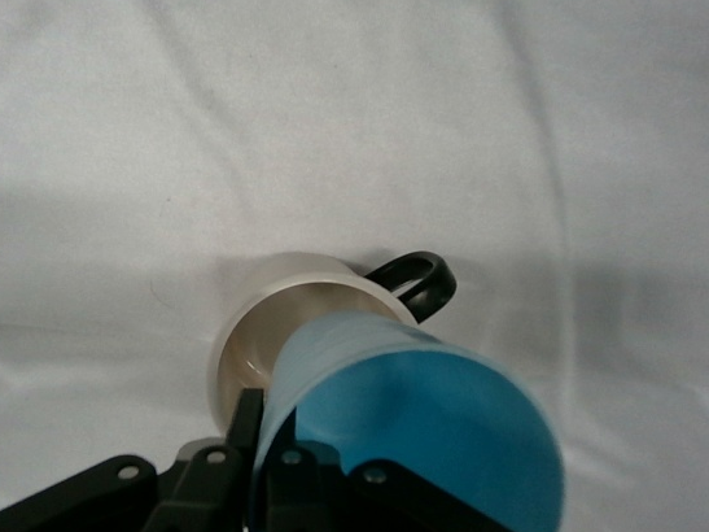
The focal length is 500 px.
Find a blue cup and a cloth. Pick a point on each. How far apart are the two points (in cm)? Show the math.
Blue cup: pixel (376, 389), depth ≈ 19.8 cm
Cloth: pixel (128, 113), depth ≈ 27.3 cm
Offset in the image plane ≈ 17.8 cm
Depth offset = 27.3 − 19.8 = 7.5 cm
Straight-line distance = √(offset in the image plane² + depth offset²) = √(17.8² + 7.5²) = 19.3 cm
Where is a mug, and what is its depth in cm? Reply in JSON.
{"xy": [301, 296], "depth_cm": 27.9}
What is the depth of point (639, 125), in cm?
29.9
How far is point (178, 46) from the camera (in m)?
0.270
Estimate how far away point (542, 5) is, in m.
0.285
